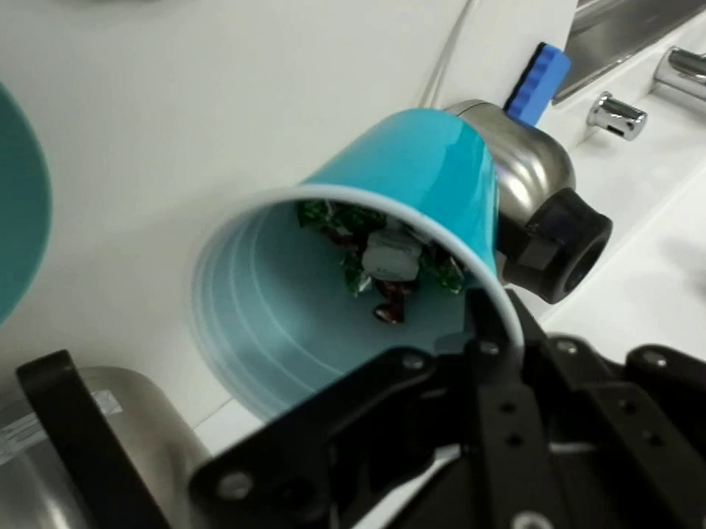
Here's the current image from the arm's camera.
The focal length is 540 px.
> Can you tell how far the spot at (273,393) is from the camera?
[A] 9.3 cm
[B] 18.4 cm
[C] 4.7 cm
B
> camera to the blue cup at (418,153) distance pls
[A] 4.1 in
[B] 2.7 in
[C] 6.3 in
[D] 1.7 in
C
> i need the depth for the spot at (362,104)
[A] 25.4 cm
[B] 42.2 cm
B
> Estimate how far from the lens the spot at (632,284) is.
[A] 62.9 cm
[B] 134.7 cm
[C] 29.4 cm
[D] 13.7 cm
A
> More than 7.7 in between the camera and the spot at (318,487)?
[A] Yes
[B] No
B
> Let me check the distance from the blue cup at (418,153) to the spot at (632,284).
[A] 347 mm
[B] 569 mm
B
